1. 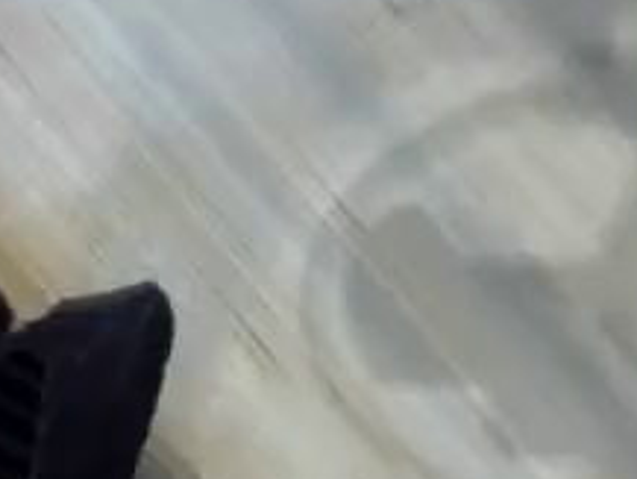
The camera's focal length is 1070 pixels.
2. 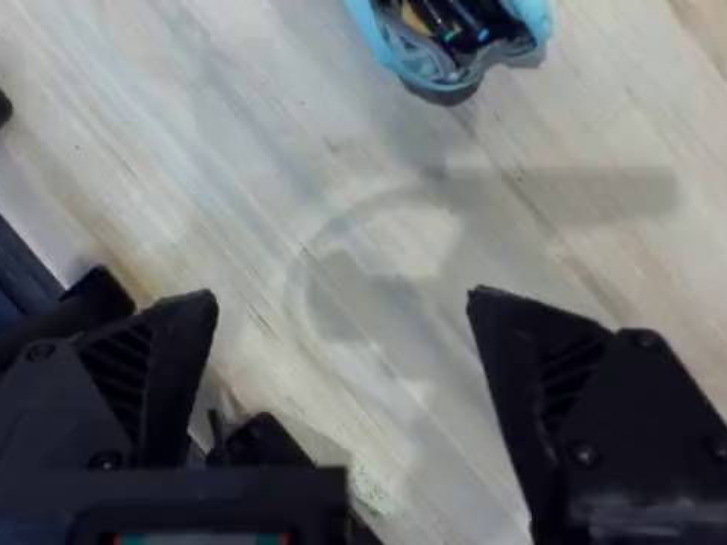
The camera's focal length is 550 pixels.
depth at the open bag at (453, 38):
31.4 cm
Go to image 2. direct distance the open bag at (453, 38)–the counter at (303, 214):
15.3 cm
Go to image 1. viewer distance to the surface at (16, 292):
44.5 cm
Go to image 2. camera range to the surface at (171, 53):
38.2 cm
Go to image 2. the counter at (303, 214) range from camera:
39.5 cm
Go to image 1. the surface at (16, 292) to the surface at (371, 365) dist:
14.8 cm
